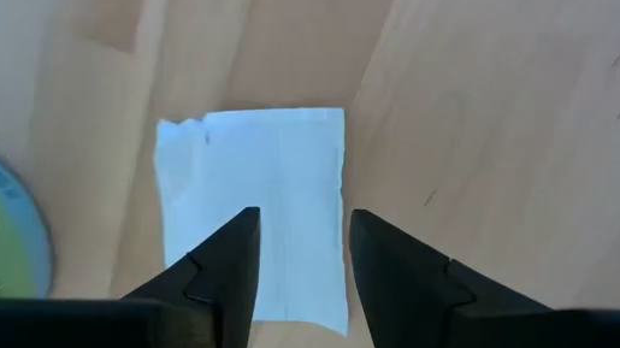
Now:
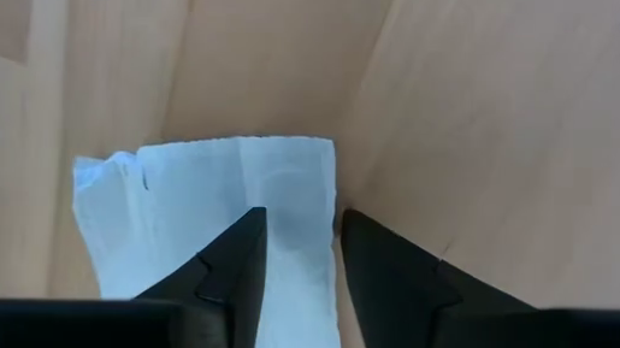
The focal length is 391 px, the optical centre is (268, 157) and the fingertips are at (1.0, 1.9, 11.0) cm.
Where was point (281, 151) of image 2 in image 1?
[305, 119]
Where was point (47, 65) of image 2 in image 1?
[146, 55]
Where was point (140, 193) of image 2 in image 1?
[202, 148]
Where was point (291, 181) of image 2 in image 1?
[313, 139]
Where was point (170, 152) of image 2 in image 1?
[226, 118]
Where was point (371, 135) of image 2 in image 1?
[371, 106]
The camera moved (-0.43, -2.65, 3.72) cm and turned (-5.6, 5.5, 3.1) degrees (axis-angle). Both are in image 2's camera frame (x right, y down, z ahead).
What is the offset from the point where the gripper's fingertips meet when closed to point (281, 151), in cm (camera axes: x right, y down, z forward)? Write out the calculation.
Same point in image 1: (305, 119)
Lens distortion: small
With the camera's turn undone = (305, 119) rotated by (5.6, -5.5, -3.1) degrees = (264, 79)
Shift in y = 79 - 151 = -72 px
Pixels from centre = 79 - 157 = -78 px
Depth = (focal length · move down - pixels from centre · move ahead) / shift = (391 · (-2.65) - (-78) · 3.72) / (-72) = (-1036.15 - (-290.16)) / (-72) = -745.99 / (-72) = 10.4 cm
Right of the camera = (x - centre x) · depth / focal length = (281 - 268) · 10.4 / 391 = 0.3 cm
Down from the camera = (y - centre y) · depth / focal length = (151 - 157) · 10.4 / 391 = -0.2 cm
Offset = (right, down, depth) - fingertips = (0.3, -0.2, 10.4) - (1.0, 1.9, 11.0) = (-0.7, -2.1, -0.6) cm
Would closing now pinch that exact spot? no
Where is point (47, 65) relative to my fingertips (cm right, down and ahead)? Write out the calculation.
Same point in image 1: (146, 55)
Lens distortion: small
With the camera's turn undone = (146, 55) rotated by (5.6, -5.5, -3.1) degrees = (92, 17)
Shift in y = 17 - 65 = -48 px
Pixels from centre = 17 - 157 = -140 px
Depth = (focal length · move down - pixels from centre · move ahead) / shift = (391 · (-2.65) - (-140) · 3.72) / (-48) = (-1036.15 - (-520.8)) / (-48) = -515.35 / (-48) = 10.7 cm
Right of the camera = (x - centre x) · depth / focal length = (47 - 268) · 10.7 / 391 = -6.0 cm
Down from the camera = (y - centre y) · depth / focal length = (65 - 157) · 10.7 / 391 = -2.5 cm
Offset = (right, down, depth) - fingertips = (-6.0, -2.5, 10.7) - (1.0, 1.9, 11.0) = (-7.0, -4.4, -0.3) cm
Would closing now pinch that exact spot? no
